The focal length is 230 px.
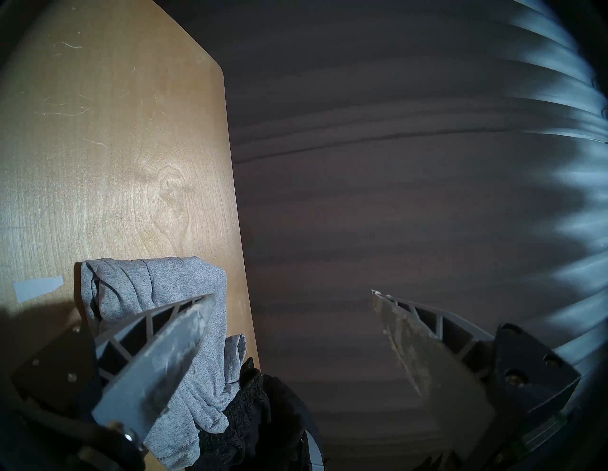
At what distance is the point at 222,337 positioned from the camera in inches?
13.23

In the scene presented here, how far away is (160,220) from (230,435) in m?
0.291

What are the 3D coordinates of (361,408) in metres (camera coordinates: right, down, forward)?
(0.293, 0.833, 1.000)

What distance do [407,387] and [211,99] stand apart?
4.155 feet

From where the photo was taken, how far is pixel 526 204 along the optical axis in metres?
0.798

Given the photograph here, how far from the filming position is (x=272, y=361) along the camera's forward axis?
3.481ft

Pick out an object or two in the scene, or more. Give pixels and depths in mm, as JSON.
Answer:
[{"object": "grey shorts", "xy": [157, 289], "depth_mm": 226}]

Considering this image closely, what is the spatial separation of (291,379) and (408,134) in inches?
46.99

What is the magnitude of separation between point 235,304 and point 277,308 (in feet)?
2.107

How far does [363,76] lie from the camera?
85.7 cm

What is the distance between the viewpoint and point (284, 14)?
2.841ft

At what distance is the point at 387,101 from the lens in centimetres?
85.6

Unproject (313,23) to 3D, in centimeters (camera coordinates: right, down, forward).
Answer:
(6.0, -89.3, 85.4)

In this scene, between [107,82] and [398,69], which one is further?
[398,69]

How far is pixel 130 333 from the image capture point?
71mm

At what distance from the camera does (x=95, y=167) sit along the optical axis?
187 mm

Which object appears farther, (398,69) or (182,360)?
(398,69)

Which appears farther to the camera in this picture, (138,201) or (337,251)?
(337,251)
